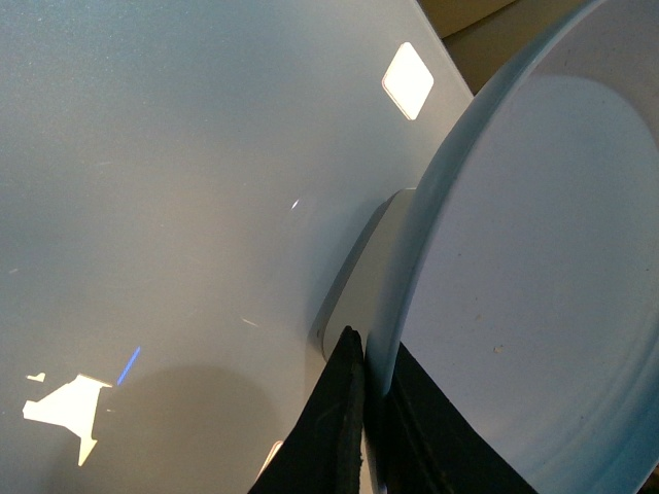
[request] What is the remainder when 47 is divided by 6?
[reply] The remainder is 5.
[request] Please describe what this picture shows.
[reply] The picture shows a dark gripper grasping the rim of a pale blue plate above a greyish surface marked by bright patches and shadows.
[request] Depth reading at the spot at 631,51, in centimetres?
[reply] 12.7
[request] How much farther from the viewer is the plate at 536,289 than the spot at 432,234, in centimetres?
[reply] 6.2
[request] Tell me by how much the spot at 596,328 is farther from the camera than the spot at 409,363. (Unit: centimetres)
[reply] 9.3
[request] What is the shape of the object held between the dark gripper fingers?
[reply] The object appears to be round with a raised rim.
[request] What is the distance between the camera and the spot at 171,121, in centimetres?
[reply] 36.2
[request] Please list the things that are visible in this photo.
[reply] The photo shows a pale plate, dark gripper fingers, a greyish surface, a pale object partly hidden behind the plate, and bright patches on the surface.
